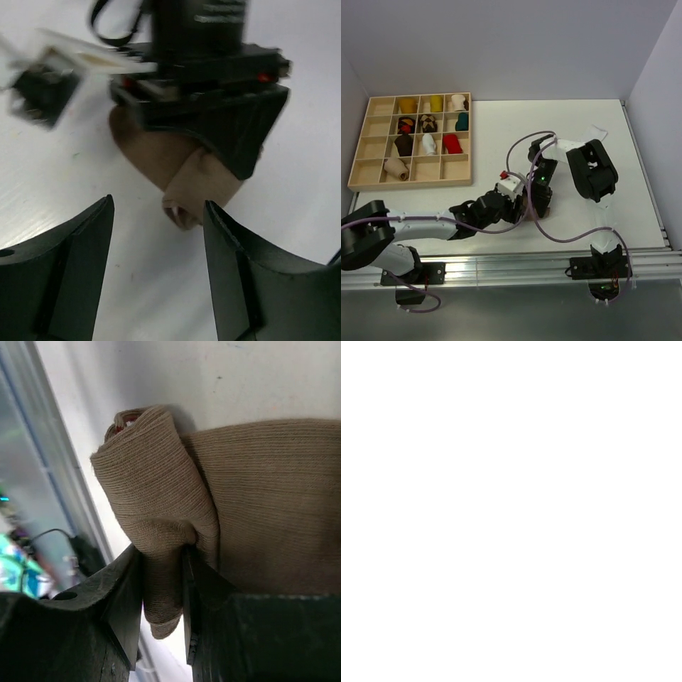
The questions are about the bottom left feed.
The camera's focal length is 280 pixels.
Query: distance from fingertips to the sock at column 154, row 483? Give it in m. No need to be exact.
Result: 0.05 meters
